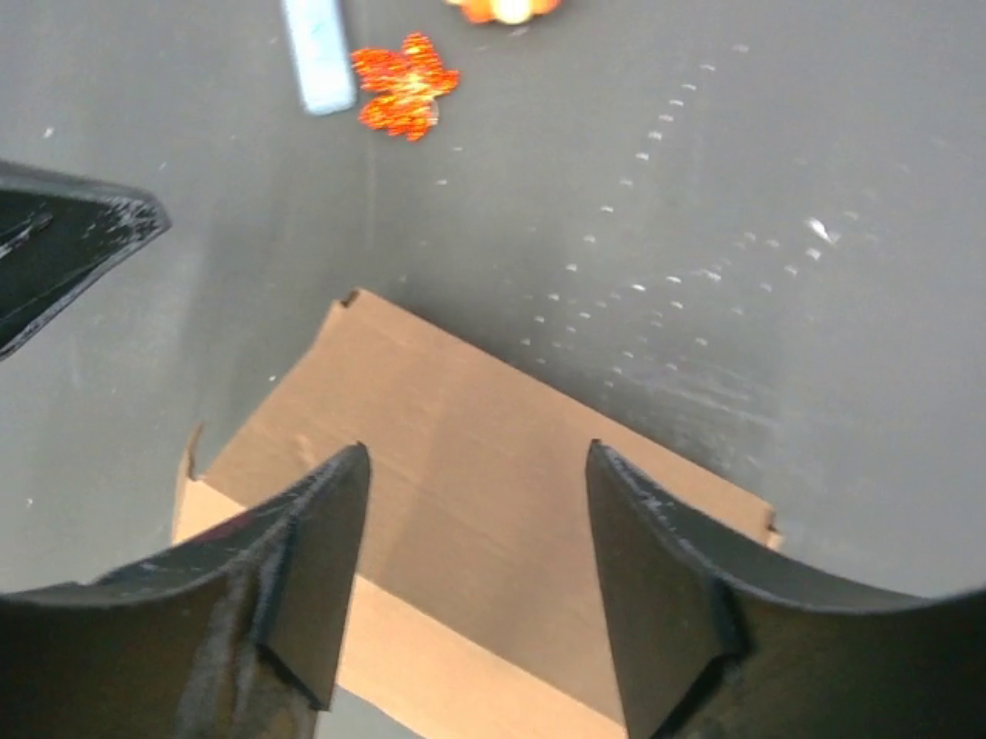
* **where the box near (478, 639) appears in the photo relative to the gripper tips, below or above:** below
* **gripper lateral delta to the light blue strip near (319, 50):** 7.3 centimeters left
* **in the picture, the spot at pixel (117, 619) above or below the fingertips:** below
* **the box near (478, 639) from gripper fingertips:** 6.3 centimeters
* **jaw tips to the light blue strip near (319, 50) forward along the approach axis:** 20.4 centimeters
